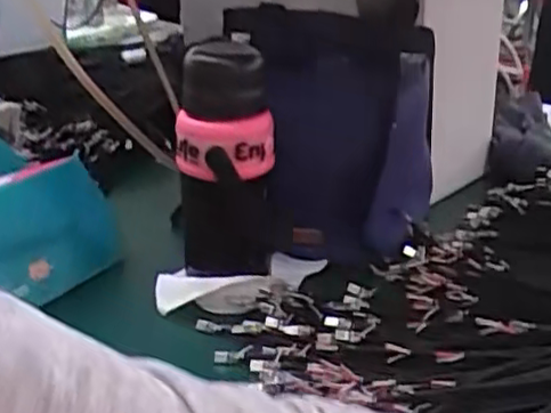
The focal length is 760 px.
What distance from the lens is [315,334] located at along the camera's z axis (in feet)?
2.041

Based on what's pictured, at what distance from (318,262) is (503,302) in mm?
188

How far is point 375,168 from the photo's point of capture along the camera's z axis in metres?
0.657

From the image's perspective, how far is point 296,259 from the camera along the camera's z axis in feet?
2.473

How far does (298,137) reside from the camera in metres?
0.679

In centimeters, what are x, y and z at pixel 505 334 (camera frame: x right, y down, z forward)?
(18.2, 10.1, 59.2)

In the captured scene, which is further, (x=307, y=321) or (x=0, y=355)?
(x=307, y=321)

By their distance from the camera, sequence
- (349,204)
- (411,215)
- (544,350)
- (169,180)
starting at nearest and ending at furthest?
(544,350)
(349,204)
(411,215)
(169,180)

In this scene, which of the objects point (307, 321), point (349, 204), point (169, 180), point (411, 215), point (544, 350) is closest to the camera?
point (544, 350)

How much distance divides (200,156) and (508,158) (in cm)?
45.3

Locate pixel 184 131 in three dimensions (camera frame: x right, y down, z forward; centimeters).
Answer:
(-7.4, -6.0, 61.5)

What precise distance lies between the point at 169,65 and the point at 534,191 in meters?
0.463

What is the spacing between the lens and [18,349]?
201mm

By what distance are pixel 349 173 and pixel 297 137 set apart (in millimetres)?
58

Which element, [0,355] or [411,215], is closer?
[0,355]

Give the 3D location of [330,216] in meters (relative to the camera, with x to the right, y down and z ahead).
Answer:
(0.057, 0.010, 0.790)

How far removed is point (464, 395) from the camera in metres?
0.485

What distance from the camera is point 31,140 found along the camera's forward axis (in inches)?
39.93

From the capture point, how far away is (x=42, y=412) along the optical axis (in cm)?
19.7

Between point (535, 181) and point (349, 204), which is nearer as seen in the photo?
point (349, 204)

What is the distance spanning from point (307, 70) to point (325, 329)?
215 millimetres

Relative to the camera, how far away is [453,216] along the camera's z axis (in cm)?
83.2

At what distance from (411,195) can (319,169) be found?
157mm
